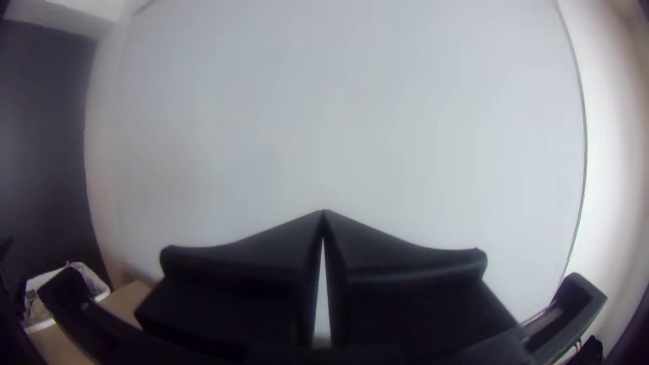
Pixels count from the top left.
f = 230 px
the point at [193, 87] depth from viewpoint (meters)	0.593
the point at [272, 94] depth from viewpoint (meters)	0.539
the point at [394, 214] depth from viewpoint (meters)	0.489
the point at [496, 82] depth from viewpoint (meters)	0.427
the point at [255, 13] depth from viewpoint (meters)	0.549
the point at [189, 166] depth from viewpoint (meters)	0.597
